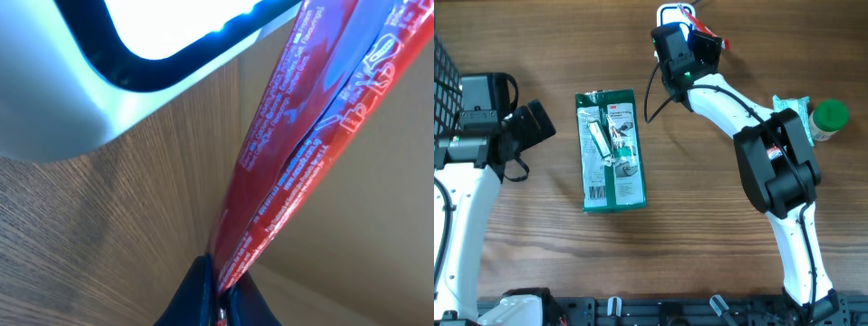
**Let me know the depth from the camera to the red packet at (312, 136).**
Roughly 2.1 inches from the viewpoint.

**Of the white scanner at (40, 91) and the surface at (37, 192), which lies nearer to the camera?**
That would be the white scanner at (40, 91).

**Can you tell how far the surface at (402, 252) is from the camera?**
It's roughly 14.7 inches from the lens.

